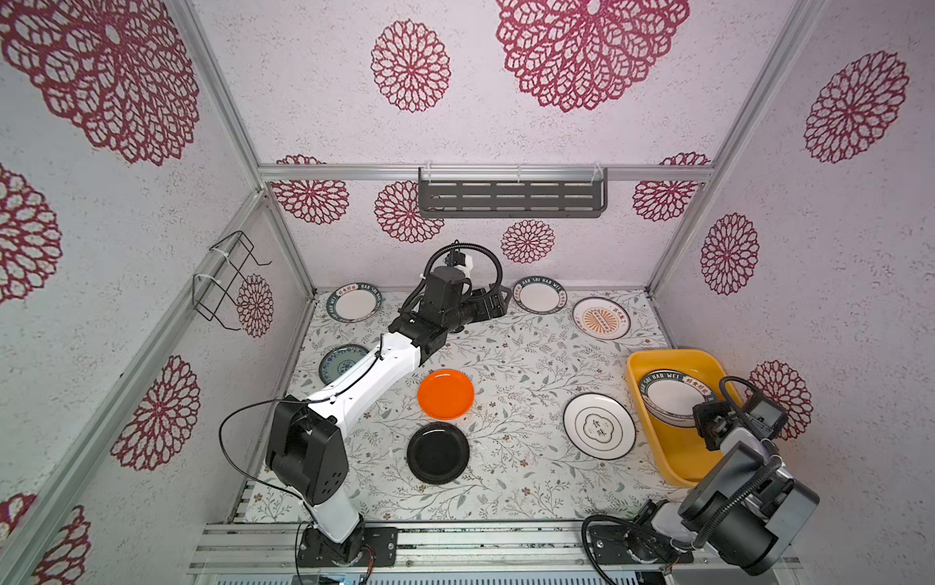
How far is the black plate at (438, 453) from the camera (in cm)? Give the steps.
Opposite edges: (406, 453), (469, 453)
True size ≈ 15.1 cm
Size in pixels = 469 − 406 = 63 px
Focal length ≈ 360 px
Distance = focal length × true size / size in pixels = 360 × 15.1 / 63 = 86.3 cm
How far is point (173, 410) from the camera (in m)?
0.701
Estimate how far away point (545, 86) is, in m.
0.816
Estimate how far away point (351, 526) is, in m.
0.642
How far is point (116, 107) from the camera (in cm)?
58.2
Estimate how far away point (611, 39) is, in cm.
75.5
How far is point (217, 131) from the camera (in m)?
0.836
